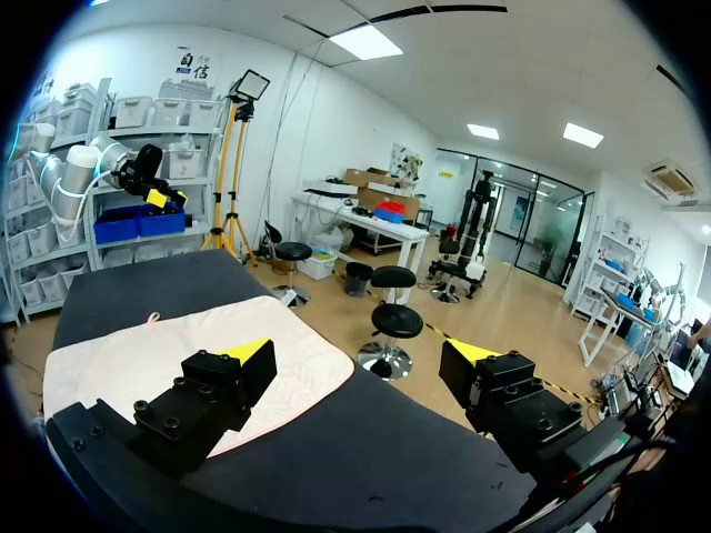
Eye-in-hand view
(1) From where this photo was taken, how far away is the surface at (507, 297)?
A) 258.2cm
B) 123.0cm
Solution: A)
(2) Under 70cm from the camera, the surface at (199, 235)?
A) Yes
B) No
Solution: B)
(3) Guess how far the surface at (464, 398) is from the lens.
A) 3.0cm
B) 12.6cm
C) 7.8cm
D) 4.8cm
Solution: C)
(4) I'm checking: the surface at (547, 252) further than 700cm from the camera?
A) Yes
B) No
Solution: B)
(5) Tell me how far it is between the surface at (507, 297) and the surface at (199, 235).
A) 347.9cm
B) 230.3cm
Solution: A)
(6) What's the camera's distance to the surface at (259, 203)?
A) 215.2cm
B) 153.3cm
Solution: A)
